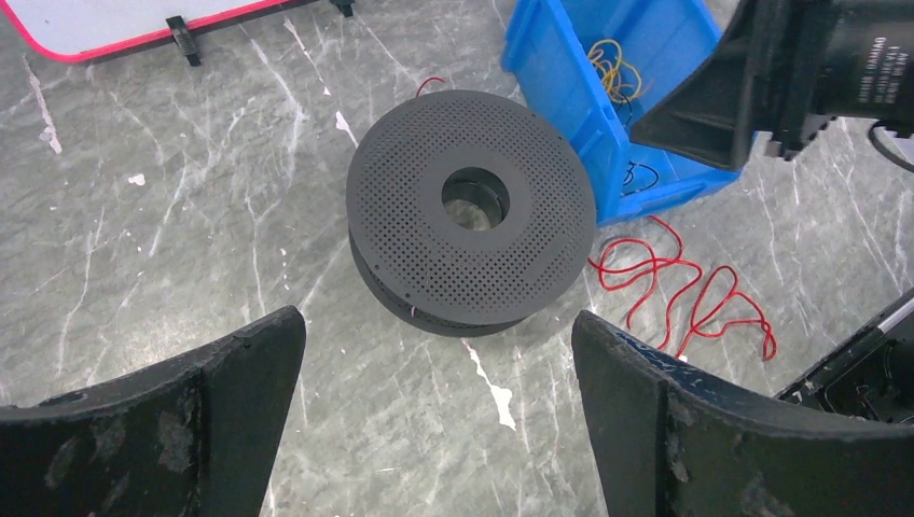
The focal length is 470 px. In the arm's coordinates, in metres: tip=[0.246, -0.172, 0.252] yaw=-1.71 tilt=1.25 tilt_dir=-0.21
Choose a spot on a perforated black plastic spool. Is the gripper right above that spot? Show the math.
Perforated black plastic spool: pixel (478, 279)
Where the gripper would land: (390, 385)
Gap right in the picture ~ 0.056 m
Gap up in the picture ~ 0.070 m
Picture right, in the arm's axes = (cos(yaw), sin(yaw)) = (cos(-1.71), sin(-1.71)) = (-0.139, -0.990)
Picture up, in the arm's axes = (-sin(yaw), cos(yaw)) = (0.990, -0.139)
Move = gap right * picture right + gap up * picture up = 0.056 * (-0.139, -0.990) + 0.070 * (0.990, -0.139) = (0.062, -0.065) m
Target = tip + move = (0.246, -0.172) + (0.062, -0.065) = (0.308, -0.237) m
Length of the move = sqrt(0.062**2 + (-0.065)**2) = 0.090 m
Lined up (within 0.02 m)? 0.090 >= 0.02, so no
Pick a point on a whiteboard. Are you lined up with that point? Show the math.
Whiteboard: pixel (74, 29)
Where the gripper would land: (390, 385)
Gap right in the picture ~ -0.276 m
Gap up in the picture ~ 0.270 m
Picture right, in the arm's axes = (cos(yaw), sin(yaw)) = (cos(-1.71), sin(-1.71)) = (-0.139, -0.990)
Picture up, in the arm's axes = (-sin(yaw), cos(yaw)) = (0.990, -0.139)
Move = gap right * picture right + gap up * picture up = -0.276 * (-0.139, -0.990) + 0.270 * (0.990, -0.139) = (0.306, 0.236) m
Target = tip + move = (0.246, -0.172) + (0.306, 0.236) = (0.552, 0.064) m
Length of the move = sqrt(0.306**2 + 0.236**2) = 0.386 m
Lined up (within 0.02 m)? 0.386 >= 0.02, so no
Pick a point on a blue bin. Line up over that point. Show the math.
Blue bin: pixel (664, 31)
Where the gripper would land: (390, 385)
Gap right in the picture ~ 0.243 m
Gap up in the picture ~ 0.334 m
Picture right, in the arm's axes = (cos(yaw), sin(yaw)) = (cos(-1.71), sin(-1.71)) = (-0.139, -0.990)
Picture up, in the arm's axes = (-sin(yaw), cos(yaw)) = (0.990, -0.139)
Move = gap right * picture right + gap up * picture up = 0.243 * (-0.139, -0.990) + 0.334 * (0.990, -0.139) = (0.297, -0.287) m
Target = tip + move = (0.246, -0.172) + (0.297, -0.287) = (0.543, -0.459) m
Length of the move = sqrt(0.297**2 + (-0.287)**2) = 0.413 m
Lined up before moving (within 0.02 m)? 0.413 >= 0.02, so no
